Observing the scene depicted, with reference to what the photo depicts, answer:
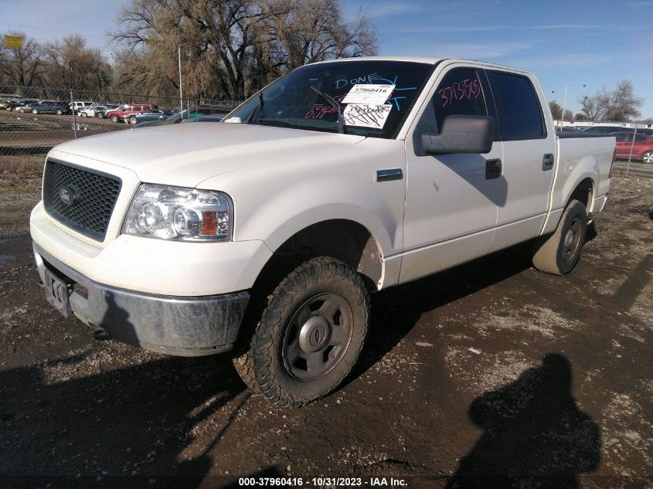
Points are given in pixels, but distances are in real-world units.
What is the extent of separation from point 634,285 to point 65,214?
17.8 feet

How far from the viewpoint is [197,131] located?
313 centimetres

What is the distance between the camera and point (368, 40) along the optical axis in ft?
135

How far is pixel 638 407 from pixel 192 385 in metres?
2.68

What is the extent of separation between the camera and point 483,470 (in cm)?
242

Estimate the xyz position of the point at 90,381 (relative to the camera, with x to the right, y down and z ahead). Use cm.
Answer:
(-141, 82, 299)

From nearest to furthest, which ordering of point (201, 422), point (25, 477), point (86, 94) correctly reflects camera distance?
point (25, 477) → point (201, 422) → point (86, 94)

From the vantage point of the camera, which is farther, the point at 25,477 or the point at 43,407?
the point at 43,407

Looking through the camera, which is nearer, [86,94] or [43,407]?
[43,407]

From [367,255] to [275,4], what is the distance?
38578mm

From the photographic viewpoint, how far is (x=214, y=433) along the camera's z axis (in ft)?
8.47

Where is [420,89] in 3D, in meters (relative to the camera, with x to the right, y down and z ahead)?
(0.62, -1.01, 3.26)

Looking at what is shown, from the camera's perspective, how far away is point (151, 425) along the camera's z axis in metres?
2.61

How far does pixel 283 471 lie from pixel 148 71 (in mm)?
41836

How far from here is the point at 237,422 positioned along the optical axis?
2686mm

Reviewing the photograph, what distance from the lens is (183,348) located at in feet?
7.55

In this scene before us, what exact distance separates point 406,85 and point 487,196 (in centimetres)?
104

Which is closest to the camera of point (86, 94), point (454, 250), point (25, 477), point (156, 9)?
point (25, 477)

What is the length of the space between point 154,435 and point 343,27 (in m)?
41.7

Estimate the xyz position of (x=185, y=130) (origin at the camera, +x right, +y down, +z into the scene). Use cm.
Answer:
(-90, -72, 317)

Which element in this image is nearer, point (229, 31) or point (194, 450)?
point (194, 450)

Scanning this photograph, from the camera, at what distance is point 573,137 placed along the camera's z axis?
16.2 ft

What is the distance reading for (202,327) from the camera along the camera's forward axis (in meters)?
2.25
